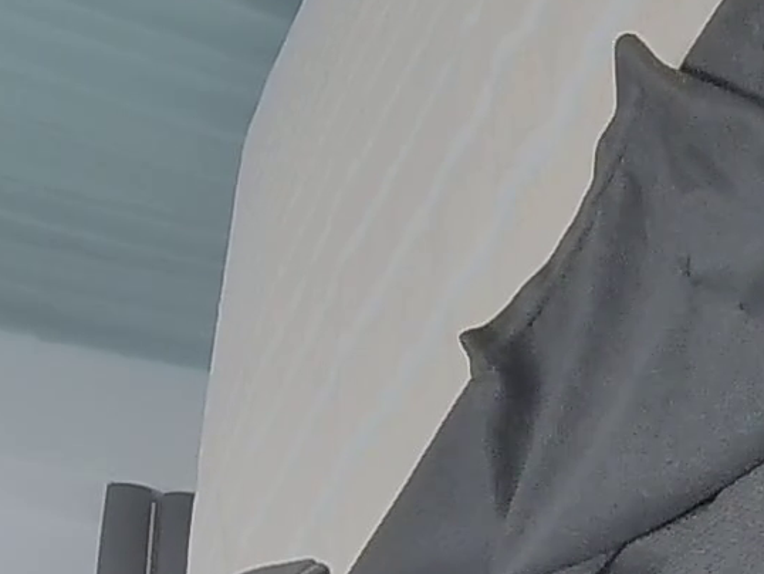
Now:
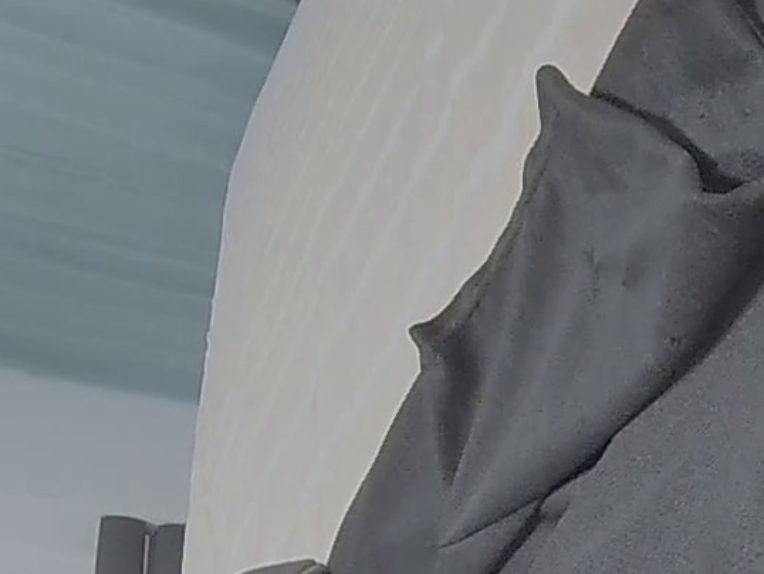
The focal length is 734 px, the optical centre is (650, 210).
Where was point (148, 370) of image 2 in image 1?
[158, 337]
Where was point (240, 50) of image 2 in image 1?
[257, 16]
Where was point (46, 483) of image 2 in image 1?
[52, 449]
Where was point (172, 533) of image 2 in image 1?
[179, 505]
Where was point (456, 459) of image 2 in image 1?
[511, 488]
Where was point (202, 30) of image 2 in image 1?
out of view
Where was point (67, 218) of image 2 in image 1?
[78, 182]
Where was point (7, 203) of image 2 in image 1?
[18, 167]
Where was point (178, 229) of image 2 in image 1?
[190, 195]
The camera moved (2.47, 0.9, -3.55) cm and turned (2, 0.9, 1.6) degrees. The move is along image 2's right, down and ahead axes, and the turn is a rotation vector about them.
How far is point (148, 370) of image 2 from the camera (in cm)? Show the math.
In image 1: (158, 337)
Lens distortion: too large to triangulate
Depth ≈ 221.8 cm
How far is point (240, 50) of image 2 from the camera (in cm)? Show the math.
In image 1: (257, 16)
Lens distortion: too large to triangulate
Depth ≈ 163.6 cm
